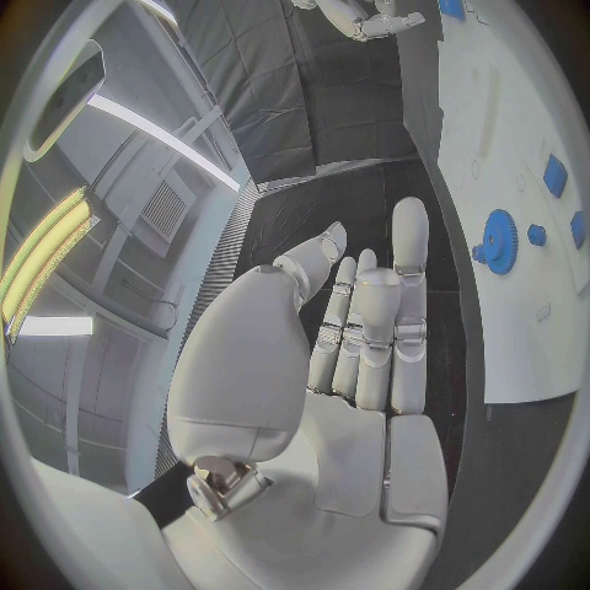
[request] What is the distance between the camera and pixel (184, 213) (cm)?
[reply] about 166.8 centimeters
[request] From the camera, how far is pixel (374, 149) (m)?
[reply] about 0.826 meters
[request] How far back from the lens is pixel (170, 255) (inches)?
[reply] about 64.6 inches
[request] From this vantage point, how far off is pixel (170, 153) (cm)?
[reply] about 116.4 centimeters
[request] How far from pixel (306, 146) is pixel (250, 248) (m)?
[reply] about 0.736 meters
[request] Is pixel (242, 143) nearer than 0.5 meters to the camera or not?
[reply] no
